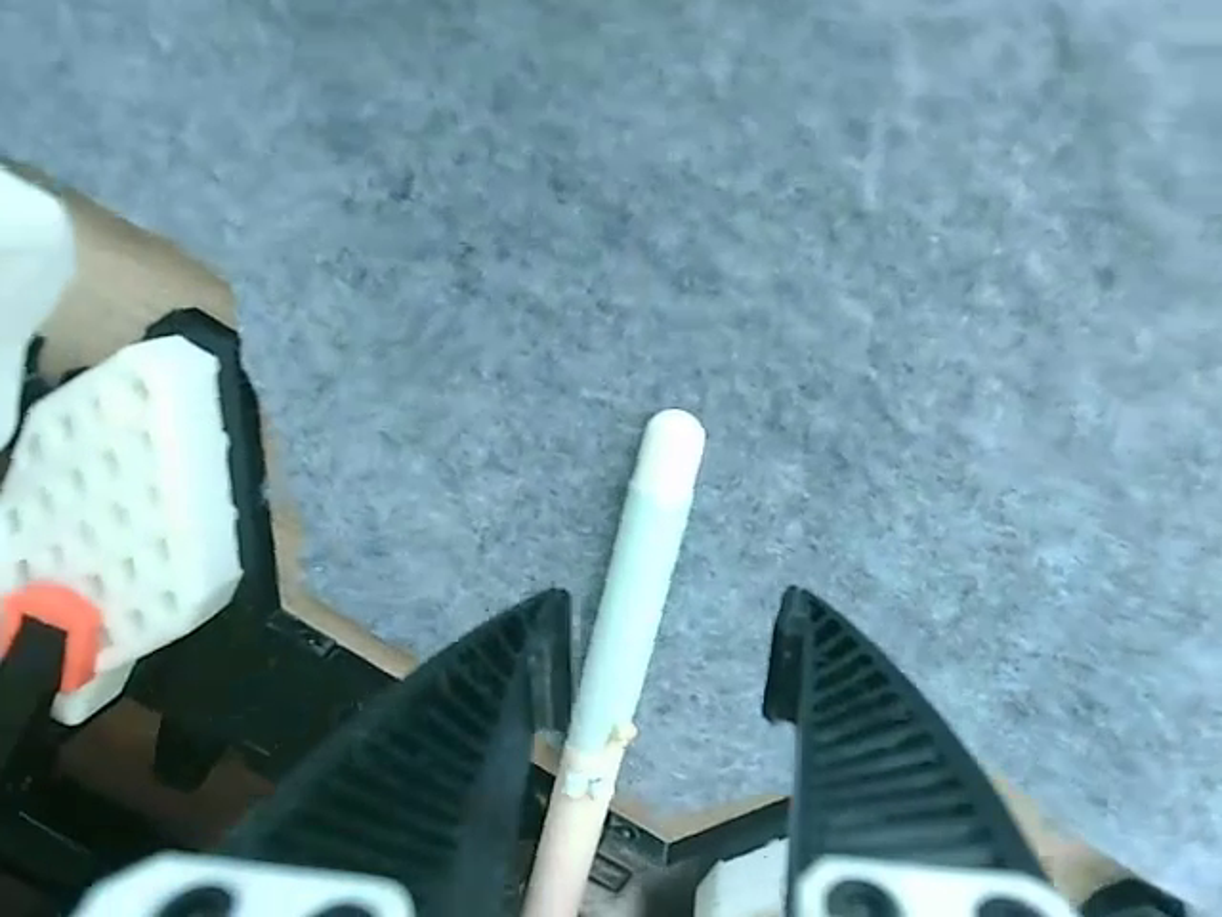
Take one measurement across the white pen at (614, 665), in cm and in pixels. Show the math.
Physical span ~ 1.2 cm
Edge pixels: (587, 659), (646, 674)
Span in the image = sqrt((646 - 587)**2 + (674 - 659)**2) = 61 px
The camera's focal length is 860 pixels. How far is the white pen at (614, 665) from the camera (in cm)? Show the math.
Depth = focal length * physical span / span in the image = 860 * 1.2 / 61 = 16.9 cm
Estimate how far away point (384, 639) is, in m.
0.18
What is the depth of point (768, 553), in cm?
16.8
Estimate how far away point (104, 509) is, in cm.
16.4
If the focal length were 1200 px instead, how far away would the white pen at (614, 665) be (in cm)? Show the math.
Depth = focal length * physical span / span in the image = 1200 * 1.2 / 61 = 23.6 cm
